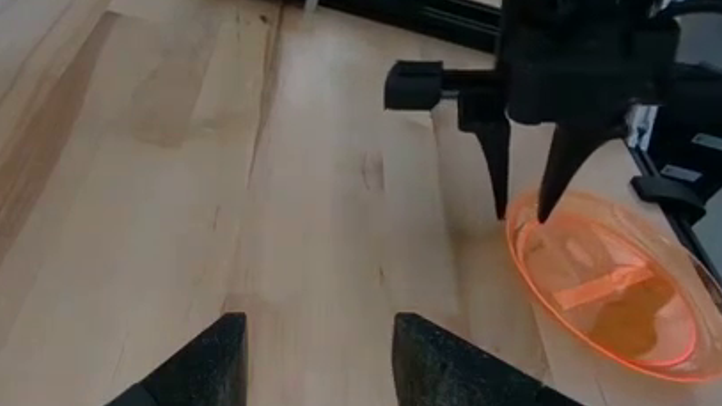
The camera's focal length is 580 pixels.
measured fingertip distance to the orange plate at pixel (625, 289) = 13.7 in
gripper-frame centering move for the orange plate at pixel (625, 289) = right: 8.7 in, then down: 4.0 in
